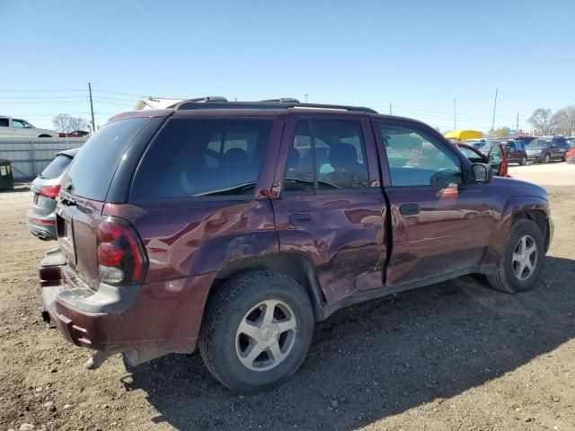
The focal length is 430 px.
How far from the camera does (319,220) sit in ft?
10.1

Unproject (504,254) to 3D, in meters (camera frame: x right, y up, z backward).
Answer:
(2.21, -0.40, -4.41)

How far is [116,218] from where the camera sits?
2473mm

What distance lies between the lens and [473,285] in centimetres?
484

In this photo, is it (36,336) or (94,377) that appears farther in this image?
(36,336)

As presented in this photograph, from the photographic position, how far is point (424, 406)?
2799mm

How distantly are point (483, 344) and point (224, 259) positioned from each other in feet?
7.67

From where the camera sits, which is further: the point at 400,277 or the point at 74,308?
the point at 400,277

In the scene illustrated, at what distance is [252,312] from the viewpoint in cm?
299

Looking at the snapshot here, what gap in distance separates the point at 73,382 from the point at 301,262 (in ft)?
6.12

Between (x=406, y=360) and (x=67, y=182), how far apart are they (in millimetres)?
2927

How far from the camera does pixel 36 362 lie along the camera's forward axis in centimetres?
342

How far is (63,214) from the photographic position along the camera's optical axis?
3129 mm

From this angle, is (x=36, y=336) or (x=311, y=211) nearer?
(x=311, y=211)

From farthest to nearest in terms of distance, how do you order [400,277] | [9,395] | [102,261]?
[400,277], [9,395], [102,261]

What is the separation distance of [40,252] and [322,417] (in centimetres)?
582

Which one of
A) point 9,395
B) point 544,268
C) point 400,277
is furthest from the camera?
point 544,268

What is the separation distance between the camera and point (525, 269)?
4.68 m

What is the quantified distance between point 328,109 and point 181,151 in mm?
1331

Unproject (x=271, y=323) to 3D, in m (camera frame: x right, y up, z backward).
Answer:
(-0.11, -0.74, -2.96)

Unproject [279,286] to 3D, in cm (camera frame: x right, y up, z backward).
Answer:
(-5, -48, -292)

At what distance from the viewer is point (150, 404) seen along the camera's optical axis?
2.88 m

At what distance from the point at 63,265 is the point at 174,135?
1413 mm
